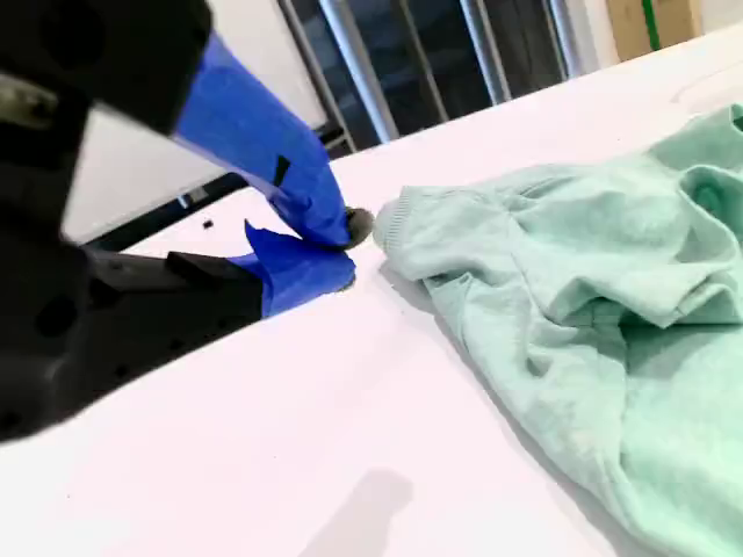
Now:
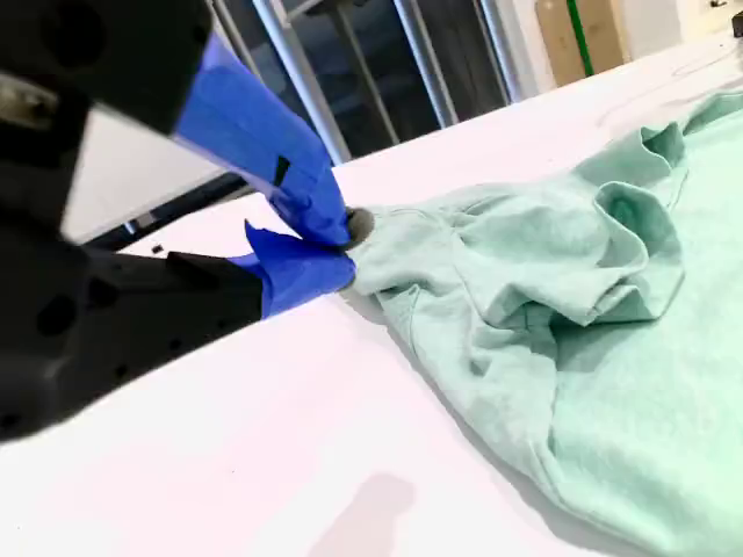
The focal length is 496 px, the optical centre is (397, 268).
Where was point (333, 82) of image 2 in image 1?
[384, 57]
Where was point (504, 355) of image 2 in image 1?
[567, 356]
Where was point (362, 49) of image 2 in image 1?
[415, 21]
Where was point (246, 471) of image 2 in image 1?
[290, 456]
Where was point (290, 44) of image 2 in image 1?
[343, 17]
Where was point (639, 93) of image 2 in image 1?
[719, 67]
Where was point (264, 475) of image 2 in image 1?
[307, 461]
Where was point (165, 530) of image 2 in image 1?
[210, 509]
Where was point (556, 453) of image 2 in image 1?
[627, 470]
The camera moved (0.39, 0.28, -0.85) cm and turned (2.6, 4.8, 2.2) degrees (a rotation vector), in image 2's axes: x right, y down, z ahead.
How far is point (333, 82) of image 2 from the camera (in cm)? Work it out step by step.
Match in image 1: (384, 57)
Lens distortion: too large to triangulate
Estimated depth: about 211.3 cm
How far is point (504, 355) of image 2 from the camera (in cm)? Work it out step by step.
Match in image 1: (567, 356)
Lens distortion: too large to triangulate
Estimated depth: about 14.5 cm
